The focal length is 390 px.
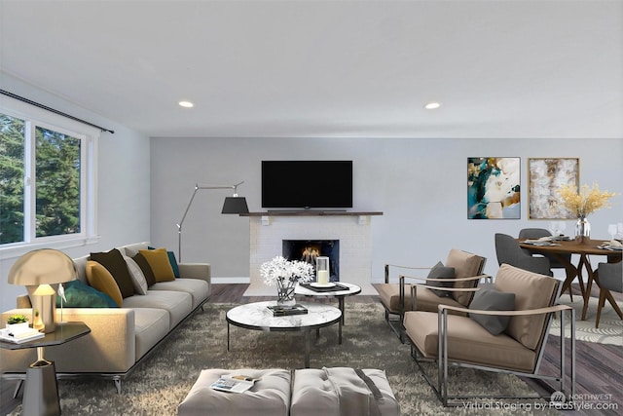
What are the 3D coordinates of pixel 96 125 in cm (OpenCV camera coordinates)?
(-273, -105, 496)

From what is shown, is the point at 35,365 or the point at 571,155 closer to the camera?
the point at 35,365

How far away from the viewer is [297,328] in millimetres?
2938

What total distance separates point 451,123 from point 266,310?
3.63 m

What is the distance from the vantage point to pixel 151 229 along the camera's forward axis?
6.51 meters

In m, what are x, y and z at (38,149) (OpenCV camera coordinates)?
(-2.86, -0.61, 4.10)

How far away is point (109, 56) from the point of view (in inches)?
119

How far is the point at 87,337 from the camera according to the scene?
8.43 ft

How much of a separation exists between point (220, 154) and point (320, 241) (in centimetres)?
218

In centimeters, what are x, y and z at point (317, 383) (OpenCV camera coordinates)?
(3, 91, 204)

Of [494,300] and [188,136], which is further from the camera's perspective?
[188,136]

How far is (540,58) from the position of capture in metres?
3.07

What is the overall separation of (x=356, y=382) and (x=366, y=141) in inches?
195

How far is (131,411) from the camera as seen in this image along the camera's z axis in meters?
2.37

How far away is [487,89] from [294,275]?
260 centimetres

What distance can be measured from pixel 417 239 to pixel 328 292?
3127 millimetres

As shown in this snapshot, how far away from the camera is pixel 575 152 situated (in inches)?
259

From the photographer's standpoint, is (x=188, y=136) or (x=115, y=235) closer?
(x=115, y=235)

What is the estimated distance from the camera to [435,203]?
657 centimetres

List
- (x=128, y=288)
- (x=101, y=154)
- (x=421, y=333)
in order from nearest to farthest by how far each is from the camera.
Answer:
(x=421, y=333) < (x=128, y=288) < (x=101, y=154)

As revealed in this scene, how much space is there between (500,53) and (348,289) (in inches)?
99.1

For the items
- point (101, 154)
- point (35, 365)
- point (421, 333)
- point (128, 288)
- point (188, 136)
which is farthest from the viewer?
point (188, 136)

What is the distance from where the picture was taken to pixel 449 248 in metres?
6.58
